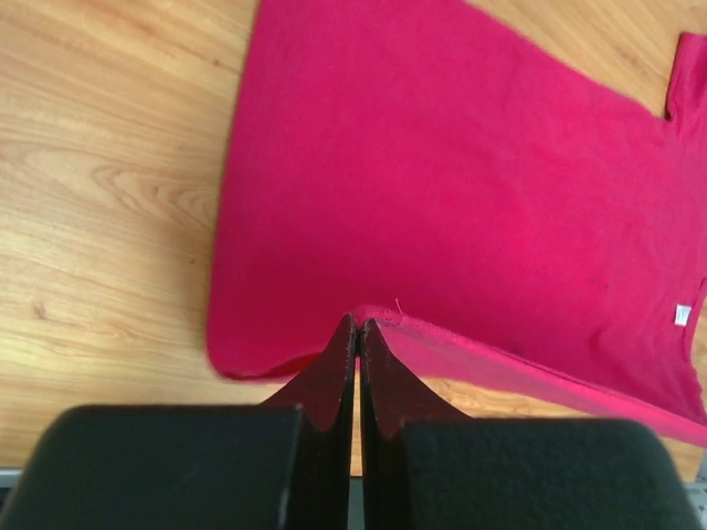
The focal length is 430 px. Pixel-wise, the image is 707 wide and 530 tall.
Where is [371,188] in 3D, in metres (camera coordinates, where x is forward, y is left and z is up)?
(0.299, -0.007, 0.055)

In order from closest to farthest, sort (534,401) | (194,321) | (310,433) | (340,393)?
(310,433) → (340,393) → (194,321) → (534,401)

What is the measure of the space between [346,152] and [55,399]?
22.4 cm

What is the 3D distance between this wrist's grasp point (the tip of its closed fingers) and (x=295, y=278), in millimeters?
142

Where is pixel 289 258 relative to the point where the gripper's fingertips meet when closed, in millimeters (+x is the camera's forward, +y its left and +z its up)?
(131, 45, 26)

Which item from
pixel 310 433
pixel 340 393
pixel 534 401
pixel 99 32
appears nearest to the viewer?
pixel 310 433

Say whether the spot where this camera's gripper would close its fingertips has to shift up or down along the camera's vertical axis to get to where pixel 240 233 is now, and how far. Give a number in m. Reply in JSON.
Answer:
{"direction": "up", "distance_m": 0.042}

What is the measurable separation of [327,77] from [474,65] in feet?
0.411

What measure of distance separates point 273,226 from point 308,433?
0.241 m

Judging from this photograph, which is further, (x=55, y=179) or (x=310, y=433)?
(x=55, y=179)

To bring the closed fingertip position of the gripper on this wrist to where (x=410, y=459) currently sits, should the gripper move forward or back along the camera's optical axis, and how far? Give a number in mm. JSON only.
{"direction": "back", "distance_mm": 116}

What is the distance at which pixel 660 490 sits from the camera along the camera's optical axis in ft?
0.099

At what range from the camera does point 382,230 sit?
308 millimetres

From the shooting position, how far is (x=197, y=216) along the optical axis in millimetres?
255

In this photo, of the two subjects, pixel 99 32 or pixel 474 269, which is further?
pixel 474 269

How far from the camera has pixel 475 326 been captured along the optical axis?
0.368 meters

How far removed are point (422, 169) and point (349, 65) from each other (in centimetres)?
8.8

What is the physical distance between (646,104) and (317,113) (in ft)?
1.224

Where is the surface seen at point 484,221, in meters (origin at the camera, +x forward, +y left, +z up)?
(0.356, -0.102, 0.039)

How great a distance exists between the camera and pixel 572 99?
1.273 feet

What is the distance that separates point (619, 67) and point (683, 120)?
128 mm

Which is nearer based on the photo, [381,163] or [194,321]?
[194,321]

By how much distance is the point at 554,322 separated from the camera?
1.377ft

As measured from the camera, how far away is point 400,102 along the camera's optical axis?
0.301 m

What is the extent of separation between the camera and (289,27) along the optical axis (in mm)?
258

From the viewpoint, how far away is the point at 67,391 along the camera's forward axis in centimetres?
23.9

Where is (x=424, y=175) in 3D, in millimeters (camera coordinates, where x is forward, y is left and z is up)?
(319, -47, 69)
